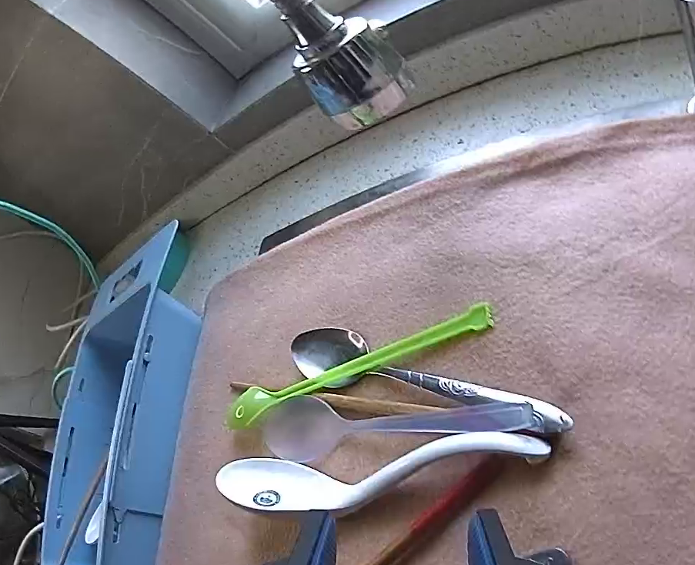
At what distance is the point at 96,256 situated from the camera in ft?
2.312

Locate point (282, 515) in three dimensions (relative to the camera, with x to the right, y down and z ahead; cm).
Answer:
(-3.3, 10.8, 20.5)

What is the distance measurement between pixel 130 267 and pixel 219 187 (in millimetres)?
151

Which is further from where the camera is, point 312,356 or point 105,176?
point 105,176

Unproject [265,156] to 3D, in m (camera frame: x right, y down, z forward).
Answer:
(-0.089, -0.139, 0.502)

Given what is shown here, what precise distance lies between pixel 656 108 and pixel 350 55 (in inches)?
8.34

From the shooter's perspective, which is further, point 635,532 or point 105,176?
point 105,176

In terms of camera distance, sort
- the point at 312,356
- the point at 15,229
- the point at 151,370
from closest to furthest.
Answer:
the point at 312,356, the point at 151,370, the point at 15,229

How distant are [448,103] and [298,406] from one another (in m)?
0.298

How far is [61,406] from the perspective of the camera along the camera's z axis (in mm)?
582

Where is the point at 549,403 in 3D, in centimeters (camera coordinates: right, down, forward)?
(8.1, 4.7, 17.5)

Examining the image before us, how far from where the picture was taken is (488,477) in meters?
0.174

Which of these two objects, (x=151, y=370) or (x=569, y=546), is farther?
(x=151, y=370)

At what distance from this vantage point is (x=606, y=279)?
0.185 metres

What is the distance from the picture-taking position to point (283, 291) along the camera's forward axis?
0.331 metres

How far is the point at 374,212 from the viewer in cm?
30.6

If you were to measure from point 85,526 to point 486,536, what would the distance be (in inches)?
17.80

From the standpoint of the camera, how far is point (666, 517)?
121 mm

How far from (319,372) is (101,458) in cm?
31.8

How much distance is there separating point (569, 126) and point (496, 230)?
0.133 metres

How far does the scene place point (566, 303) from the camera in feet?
0.628

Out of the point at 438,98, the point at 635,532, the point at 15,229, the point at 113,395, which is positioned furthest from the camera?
the point at 15,229

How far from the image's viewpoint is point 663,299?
16.4cm
